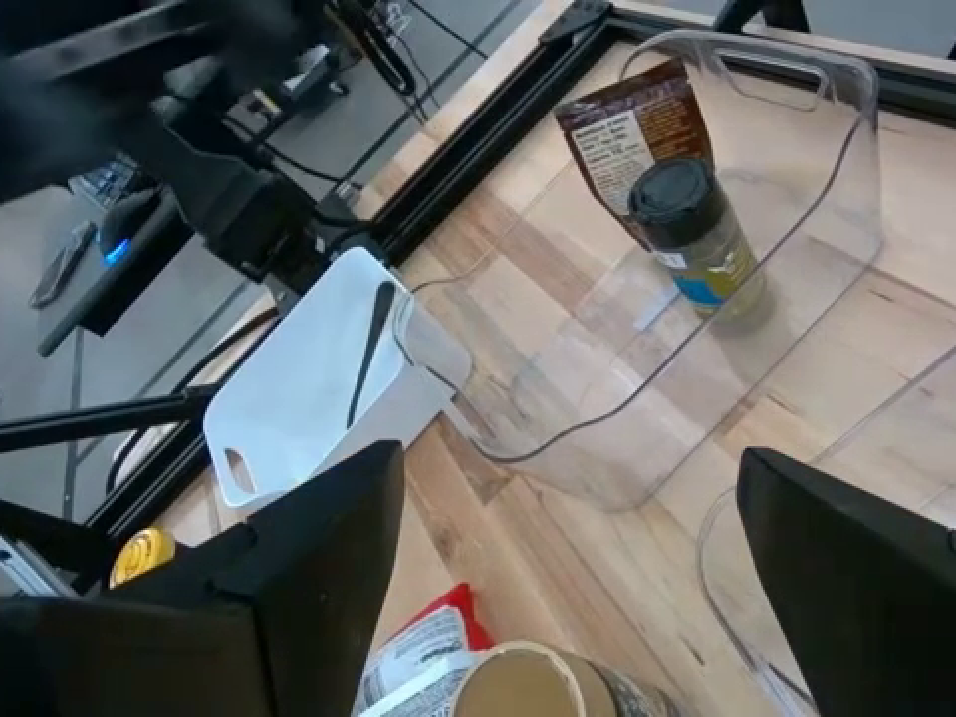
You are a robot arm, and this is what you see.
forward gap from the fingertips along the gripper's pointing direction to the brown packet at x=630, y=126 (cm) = 29.7
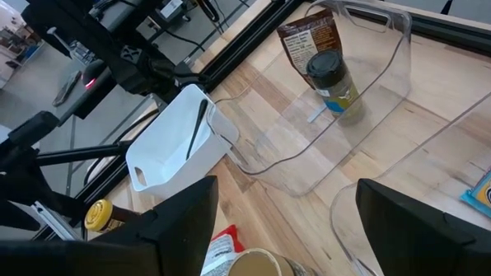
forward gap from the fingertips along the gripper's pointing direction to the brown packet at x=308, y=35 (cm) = 29.6
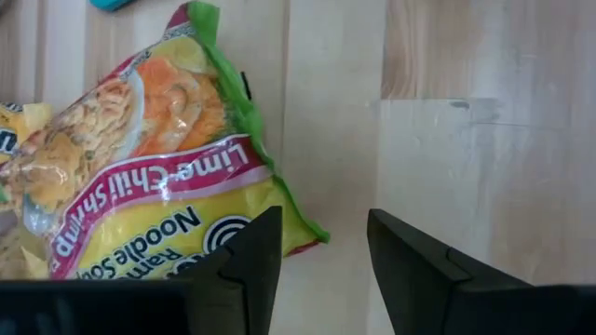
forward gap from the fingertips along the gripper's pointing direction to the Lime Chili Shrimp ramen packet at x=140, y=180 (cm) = 1.3
